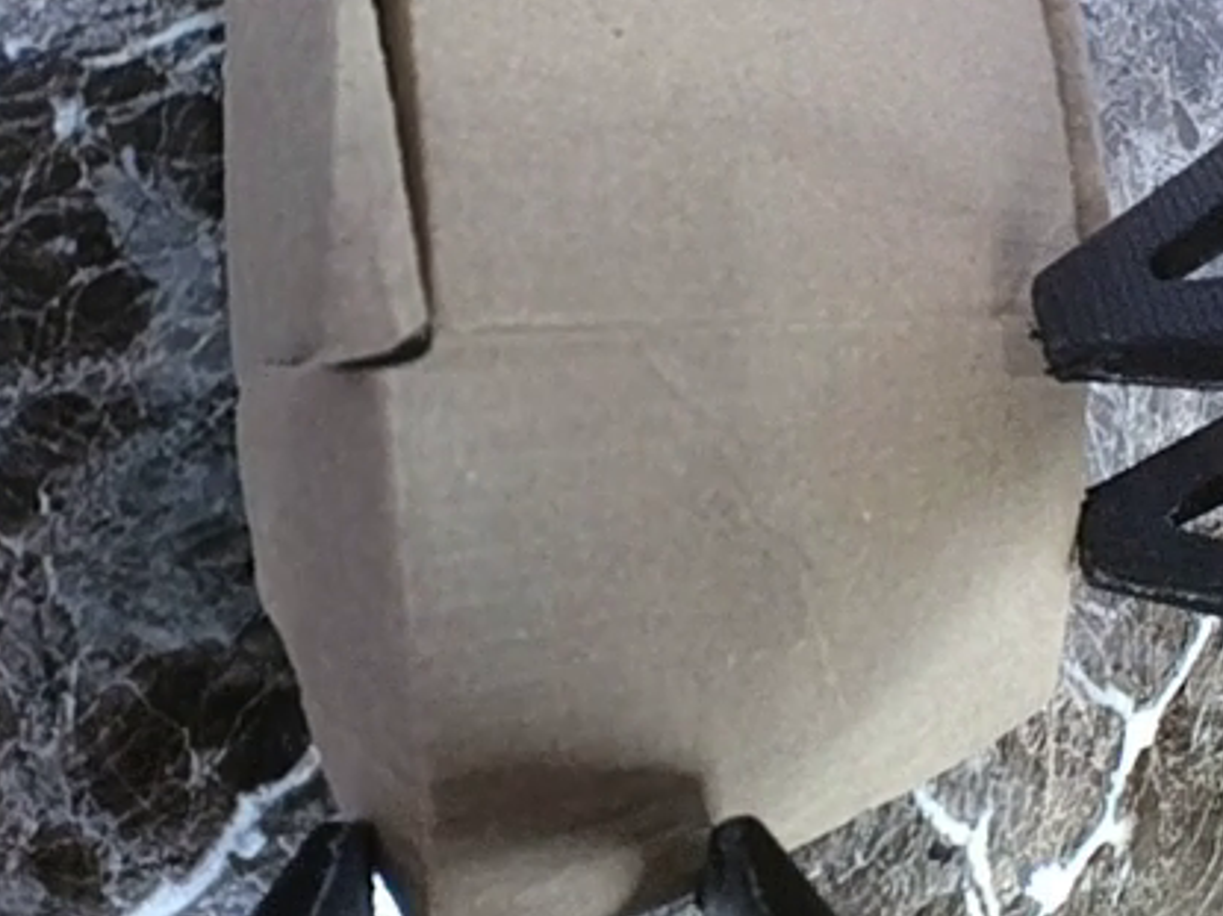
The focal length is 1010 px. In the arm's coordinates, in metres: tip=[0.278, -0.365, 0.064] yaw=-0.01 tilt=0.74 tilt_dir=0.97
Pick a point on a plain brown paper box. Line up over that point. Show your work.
Plain brown paper box: at (658, 98)
Spot straight below the gripper: (550, 866)
Gap right in the picture ≈ 0.004 m
Gap up in the picture ≈ 0.074 m
Picture right, in the arm's axes = (cos(yaw), sin(yaw)) = (cos(-0.01), sin(-0.01)) = (1.000, -0.010)
Picture up, in the arm's axes = (-sin(yaw), cos(yaw)) = (0.010, 1.000)
Move = gap right * picture right + gap up * picture up = 0.004 * (1.000, -0.010) + 0.074 * (0.010, 1.000) = (0.005, 0.074) m
New position = tip + move = (0.278, -0.365) + (0.005, 0.074) = (0.283, -0.291) m
Length of the move = sqrt(0.005^2 + 0.074^2) = 0.074 m
Lined up before moving (within 0.02 m)? 0.074 >= 0.02, so no
